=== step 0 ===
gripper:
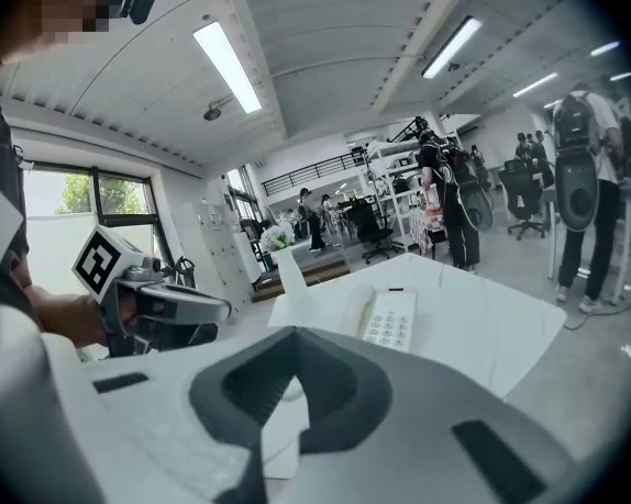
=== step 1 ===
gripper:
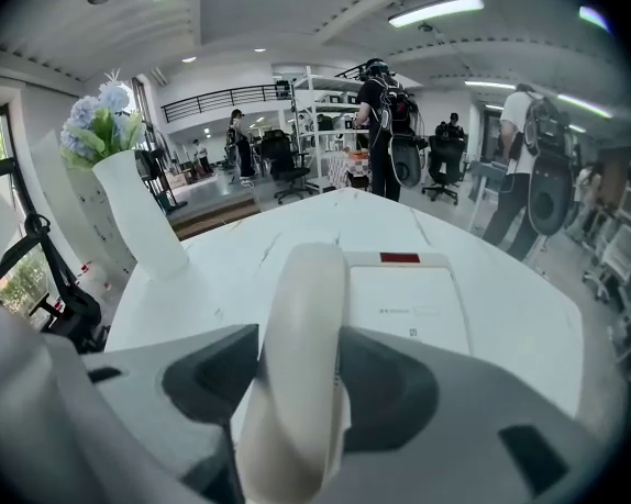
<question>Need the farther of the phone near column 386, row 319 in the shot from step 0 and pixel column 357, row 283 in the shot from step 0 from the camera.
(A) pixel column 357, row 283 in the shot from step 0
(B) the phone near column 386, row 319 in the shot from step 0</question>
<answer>A</answer>
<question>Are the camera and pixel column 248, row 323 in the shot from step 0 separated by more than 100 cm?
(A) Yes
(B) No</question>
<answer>A</answer>
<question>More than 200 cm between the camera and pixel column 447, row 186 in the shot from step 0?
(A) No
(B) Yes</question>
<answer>A</answer>
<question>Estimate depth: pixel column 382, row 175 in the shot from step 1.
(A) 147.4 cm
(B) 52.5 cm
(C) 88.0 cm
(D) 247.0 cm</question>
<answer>A</answer>
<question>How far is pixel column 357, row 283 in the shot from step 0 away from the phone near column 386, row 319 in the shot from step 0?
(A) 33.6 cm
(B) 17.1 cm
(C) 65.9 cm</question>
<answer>A</answer>
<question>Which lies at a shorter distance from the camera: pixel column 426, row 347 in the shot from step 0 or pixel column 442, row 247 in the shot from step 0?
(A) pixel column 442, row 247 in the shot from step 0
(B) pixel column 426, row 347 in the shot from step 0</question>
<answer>B</answer>
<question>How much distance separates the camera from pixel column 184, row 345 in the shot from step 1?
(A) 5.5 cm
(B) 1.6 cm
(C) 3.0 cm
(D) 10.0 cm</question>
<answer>A</answer>
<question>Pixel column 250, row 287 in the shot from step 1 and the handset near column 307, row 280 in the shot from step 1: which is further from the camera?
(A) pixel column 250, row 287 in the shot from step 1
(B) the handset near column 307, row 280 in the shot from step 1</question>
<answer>A</answer>
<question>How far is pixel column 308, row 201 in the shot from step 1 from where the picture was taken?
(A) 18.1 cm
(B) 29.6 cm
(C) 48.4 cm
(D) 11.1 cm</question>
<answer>C</answer>
